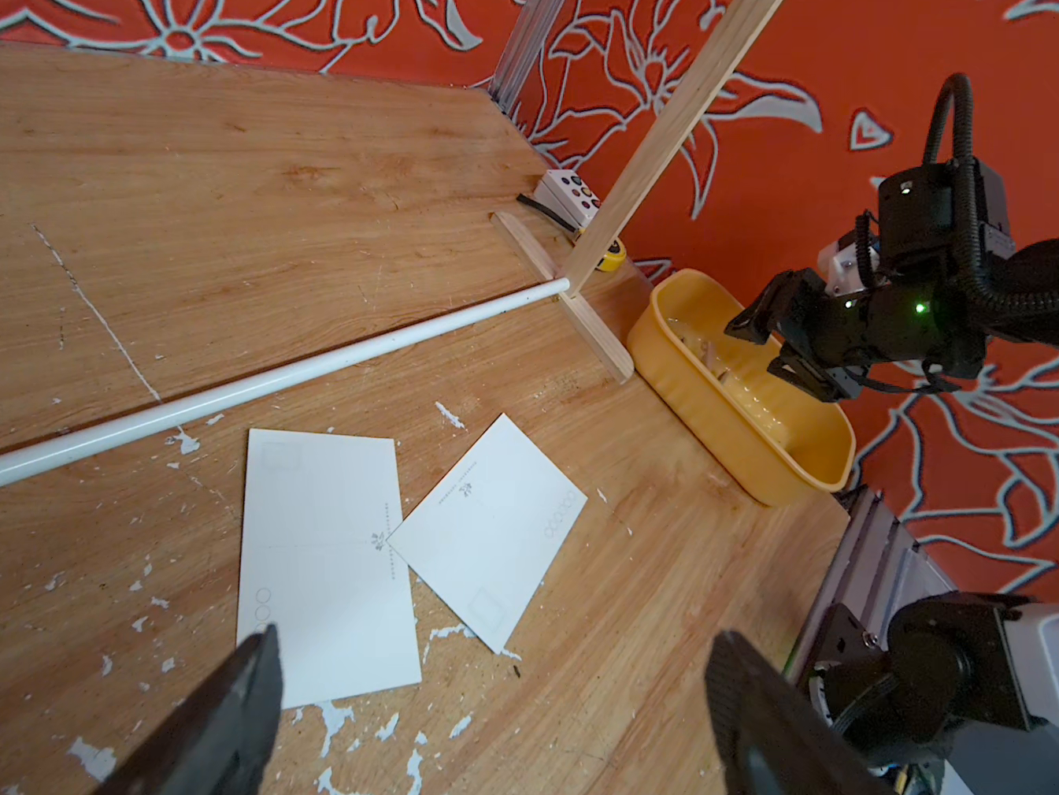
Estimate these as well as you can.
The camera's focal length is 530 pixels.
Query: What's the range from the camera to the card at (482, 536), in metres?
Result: 0.361 m
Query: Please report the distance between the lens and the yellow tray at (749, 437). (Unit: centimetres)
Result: 48.8 cm
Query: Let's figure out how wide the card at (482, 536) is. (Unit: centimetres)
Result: 9.3 cm
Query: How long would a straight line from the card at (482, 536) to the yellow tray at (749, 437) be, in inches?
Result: 10.9 in
